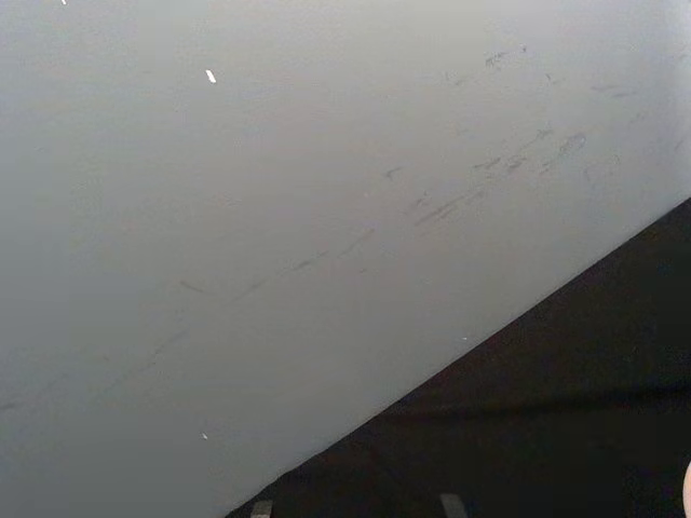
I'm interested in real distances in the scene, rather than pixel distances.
Q1. Let me check the distance from the spot at pixel column 553, row 282 to the spot at pixel column 298, row 109.
A1. 36.2 cm.

Q2. So how far away from us is the spot at pixel column 651, row 18 in this picture?
A2. 48.0 cm.

Q3. camera to the spot at pixel column 255, row 442 longer than camera to the spot at pixel column 29, row 109?
A3. Yes.

Q4. Calculate the distance from the spot at pixel column 278, row 465 to the spot at pixel column 255, row 442.
A4. 3.8 cm.

Q5. Let me know the depth of the spot at pixel column 298, row 109.
A5. 37.1 cm.

Q6. How far off is the spot at pixel column 553, row 282 from whoever took this picture?
A6. 51.2 cm.

Q7. What's the distance from my viewpoint to the spot at pixel column 278, row 465?
A7. 43.8 cm.

Q8. Say how far the spot at pixel column 561, row 226 is from the spot at pixel column 29, row 109.
A8. 52.7 cm.

